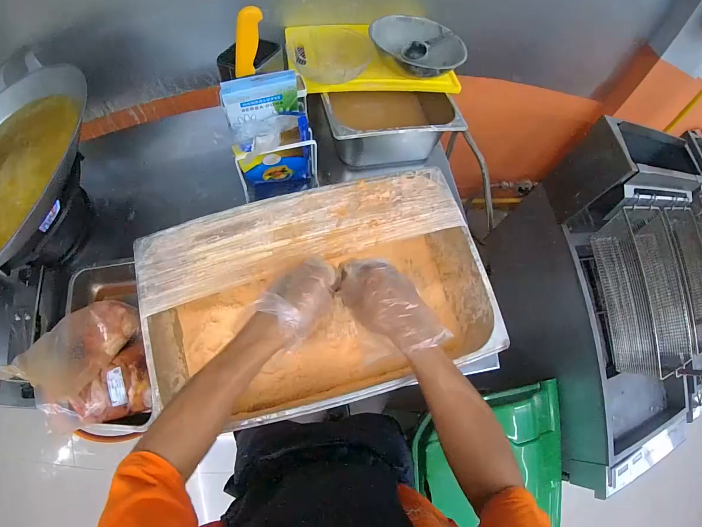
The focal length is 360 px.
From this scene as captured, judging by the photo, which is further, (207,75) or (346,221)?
(207,75)

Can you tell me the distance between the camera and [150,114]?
851 mm

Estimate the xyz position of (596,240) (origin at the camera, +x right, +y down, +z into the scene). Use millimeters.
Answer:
(548, -65, 666)

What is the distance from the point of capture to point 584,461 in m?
0.61

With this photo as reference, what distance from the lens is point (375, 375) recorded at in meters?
0.61

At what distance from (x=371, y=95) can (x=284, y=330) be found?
0.58 meters

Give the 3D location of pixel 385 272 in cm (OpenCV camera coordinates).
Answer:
(4.2, 1.1, 43.3)

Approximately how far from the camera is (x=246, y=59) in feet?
1.58

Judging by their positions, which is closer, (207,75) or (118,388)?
(118,388)

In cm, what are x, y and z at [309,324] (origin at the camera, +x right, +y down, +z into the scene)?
(-4.7, 7.1, 41.0)

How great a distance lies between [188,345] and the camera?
577mm

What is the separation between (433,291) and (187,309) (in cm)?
45.5

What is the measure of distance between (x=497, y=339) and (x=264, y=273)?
35.6cm

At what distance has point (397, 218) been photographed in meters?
0.56

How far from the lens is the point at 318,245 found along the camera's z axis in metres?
0.53

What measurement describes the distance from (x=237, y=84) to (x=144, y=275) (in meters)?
0.33

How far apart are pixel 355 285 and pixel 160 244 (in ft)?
1.04

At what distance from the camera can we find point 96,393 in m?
0.47

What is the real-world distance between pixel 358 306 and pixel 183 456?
0.27 m

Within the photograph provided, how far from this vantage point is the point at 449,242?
0.61 meters
